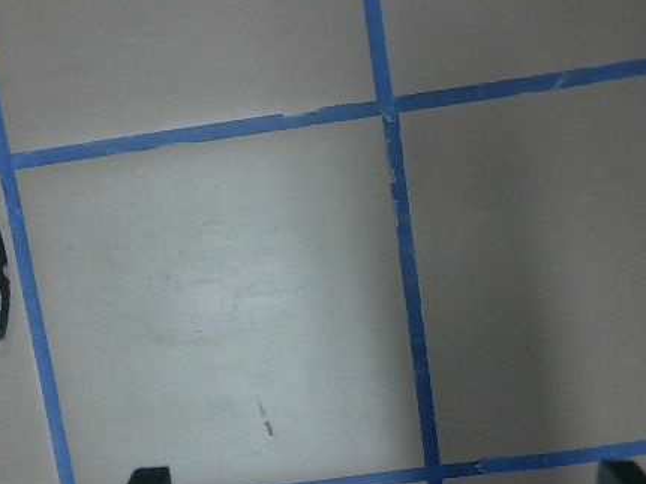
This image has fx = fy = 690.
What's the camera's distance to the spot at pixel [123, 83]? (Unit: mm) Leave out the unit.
424
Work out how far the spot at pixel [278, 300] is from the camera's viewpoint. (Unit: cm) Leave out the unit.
44.2
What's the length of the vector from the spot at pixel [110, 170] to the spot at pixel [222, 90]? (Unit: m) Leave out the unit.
0.086
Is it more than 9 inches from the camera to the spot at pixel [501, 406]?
yes
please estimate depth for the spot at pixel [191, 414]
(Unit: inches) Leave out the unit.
18.0
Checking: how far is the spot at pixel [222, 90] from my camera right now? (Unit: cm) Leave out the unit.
42.2
